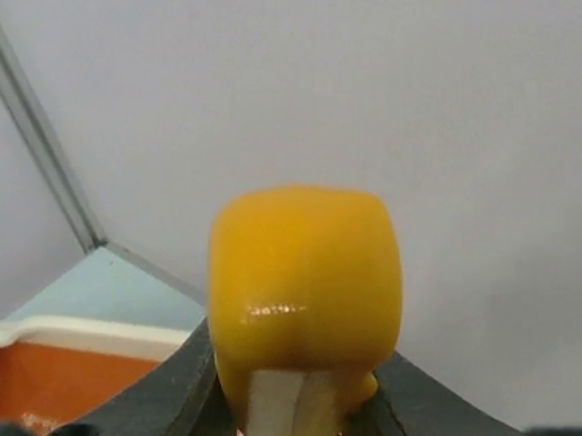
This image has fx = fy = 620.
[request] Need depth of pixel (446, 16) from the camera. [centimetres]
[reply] roughly 30.5 centimetres
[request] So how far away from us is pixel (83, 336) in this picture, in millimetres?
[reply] roughly 489 millimetres
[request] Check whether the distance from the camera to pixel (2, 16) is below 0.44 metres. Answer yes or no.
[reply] no
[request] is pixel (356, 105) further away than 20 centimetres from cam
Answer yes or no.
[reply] yes
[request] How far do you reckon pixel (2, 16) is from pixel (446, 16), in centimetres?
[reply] roughly 52.6 centimetres
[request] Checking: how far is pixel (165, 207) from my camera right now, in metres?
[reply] roughly 0.653 metres
